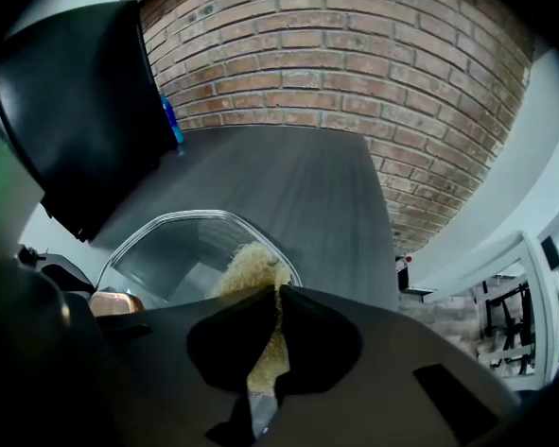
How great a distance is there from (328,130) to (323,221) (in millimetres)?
366

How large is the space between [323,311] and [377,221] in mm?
164

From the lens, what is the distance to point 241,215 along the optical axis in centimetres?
19.6

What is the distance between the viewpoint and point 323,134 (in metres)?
0.362

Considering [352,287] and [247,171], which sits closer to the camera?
[352,287]

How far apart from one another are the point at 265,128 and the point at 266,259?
464 mm

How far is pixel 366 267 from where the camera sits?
14.2cm

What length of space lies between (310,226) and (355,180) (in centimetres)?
13.4

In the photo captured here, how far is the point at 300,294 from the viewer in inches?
3.56

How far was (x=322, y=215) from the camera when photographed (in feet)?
0.617

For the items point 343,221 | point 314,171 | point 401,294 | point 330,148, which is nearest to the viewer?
point 343,221

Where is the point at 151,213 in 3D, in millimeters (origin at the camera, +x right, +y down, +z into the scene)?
(-236, -16, 212)

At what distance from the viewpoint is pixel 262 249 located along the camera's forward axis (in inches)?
4.64

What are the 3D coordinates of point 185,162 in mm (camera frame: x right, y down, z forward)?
(-248, -160, 318)

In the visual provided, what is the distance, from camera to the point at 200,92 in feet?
1.231

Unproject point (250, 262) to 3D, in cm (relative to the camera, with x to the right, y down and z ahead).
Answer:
(-2.4, 3.1, 11.3)

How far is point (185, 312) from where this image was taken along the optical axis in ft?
0.181

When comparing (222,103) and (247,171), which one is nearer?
(247,171)

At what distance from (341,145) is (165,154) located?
1.832ft

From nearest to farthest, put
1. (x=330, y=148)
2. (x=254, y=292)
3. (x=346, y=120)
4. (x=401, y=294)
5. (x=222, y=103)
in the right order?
(x=254, y=292) → (x=330, y=148) → (x=346, y=120) → (x=222, y=103) → (x=401, y=294)

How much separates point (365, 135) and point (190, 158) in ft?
1.743

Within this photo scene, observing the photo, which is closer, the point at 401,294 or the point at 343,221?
the point at 343,221

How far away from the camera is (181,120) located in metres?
0.490
